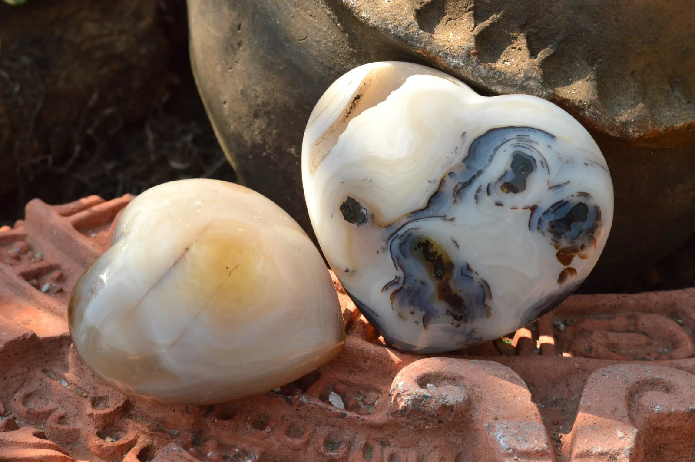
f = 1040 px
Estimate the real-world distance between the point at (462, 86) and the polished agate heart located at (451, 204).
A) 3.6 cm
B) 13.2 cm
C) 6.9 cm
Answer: A)
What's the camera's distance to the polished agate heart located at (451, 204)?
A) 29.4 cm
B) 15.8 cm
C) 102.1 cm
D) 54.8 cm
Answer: A)
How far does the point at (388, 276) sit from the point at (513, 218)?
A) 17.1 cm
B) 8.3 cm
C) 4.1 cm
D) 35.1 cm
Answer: C)
